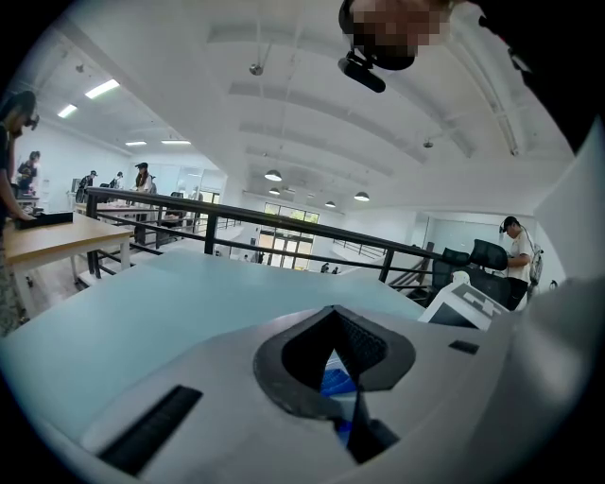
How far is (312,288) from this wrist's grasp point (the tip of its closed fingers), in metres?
0.49

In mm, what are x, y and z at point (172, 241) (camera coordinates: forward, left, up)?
(2542, 2846, -124)

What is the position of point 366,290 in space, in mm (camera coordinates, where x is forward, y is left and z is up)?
(646, -335, -275)

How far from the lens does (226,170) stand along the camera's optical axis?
4290 mm

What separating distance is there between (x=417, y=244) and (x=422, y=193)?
2010 mm

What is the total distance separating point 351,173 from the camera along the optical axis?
5.31 metres

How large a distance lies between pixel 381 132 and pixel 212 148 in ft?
14.79

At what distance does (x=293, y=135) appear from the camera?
3.91 metres

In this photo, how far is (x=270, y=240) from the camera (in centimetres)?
760.1

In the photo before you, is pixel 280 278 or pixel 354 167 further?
pixel 354 167

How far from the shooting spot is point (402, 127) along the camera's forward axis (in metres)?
2.47

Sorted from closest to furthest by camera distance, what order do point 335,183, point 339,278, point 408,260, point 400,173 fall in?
point 339,278, point 408,260, point 400,173, point 335,183

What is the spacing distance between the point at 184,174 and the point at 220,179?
147.6cm

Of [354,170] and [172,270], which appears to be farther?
[354,170]

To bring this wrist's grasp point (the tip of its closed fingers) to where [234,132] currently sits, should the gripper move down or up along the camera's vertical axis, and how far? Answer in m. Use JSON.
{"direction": "up", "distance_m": 3.418}

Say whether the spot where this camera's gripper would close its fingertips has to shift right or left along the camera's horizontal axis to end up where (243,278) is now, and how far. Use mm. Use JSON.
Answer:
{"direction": "left", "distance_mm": 228}

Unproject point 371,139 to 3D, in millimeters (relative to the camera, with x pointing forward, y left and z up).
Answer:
(3285, -2016, 2731)

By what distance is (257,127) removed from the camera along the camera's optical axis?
3.65 metres

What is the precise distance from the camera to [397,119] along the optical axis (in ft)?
7.57

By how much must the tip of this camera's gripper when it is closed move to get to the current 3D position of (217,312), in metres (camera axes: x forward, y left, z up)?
(0.190, 0.212, -0.138)

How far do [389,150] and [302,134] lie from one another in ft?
8.84

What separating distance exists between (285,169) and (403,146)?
4481 mm

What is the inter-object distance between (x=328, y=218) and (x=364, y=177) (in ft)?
8.68

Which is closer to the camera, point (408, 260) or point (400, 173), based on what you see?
point (408, 260)

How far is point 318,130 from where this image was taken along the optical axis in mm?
3515

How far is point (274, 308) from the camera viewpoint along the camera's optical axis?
384mm

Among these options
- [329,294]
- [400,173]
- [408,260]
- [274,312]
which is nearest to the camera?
[274,312]
